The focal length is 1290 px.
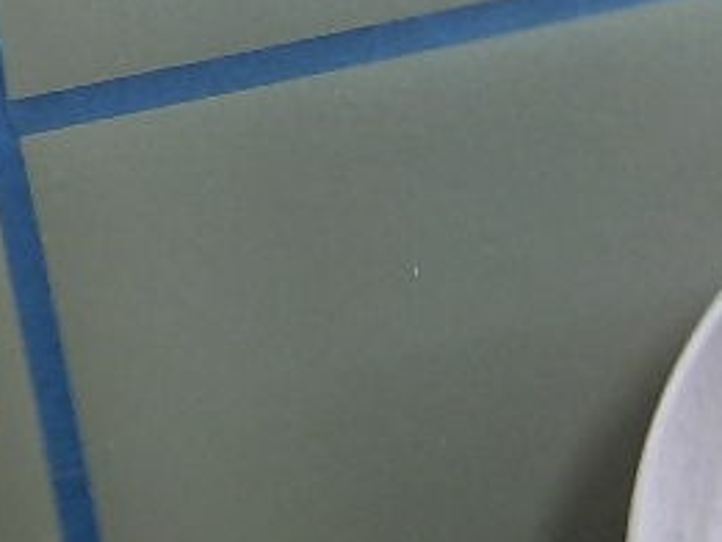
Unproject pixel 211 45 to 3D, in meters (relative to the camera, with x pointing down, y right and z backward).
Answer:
(-0.057, -0.038, -0.327)

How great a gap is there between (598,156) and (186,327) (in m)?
0.113

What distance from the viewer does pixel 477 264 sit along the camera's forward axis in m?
0.331

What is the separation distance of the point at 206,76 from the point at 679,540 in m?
0.164

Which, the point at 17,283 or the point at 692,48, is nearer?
the point at 17,283

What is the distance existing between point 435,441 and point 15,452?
104 mm

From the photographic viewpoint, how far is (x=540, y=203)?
1.101 ft

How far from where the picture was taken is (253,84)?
0.327m

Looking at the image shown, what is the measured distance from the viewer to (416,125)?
13.10 inches

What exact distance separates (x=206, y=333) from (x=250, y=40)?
0.076 m

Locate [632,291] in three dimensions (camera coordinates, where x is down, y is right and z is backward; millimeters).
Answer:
(5, 67, -336)

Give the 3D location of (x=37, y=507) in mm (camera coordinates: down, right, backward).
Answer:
(58, -79, -306)

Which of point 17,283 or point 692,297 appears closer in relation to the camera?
point 17,283

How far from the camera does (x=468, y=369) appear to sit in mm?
328

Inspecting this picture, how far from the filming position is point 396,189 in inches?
12.99

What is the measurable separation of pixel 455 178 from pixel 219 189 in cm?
6.0

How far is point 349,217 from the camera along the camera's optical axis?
12.87 inches

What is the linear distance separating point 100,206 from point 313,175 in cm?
5.4

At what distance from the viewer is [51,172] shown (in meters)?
0.316

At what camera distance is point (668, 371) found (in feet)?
1.100
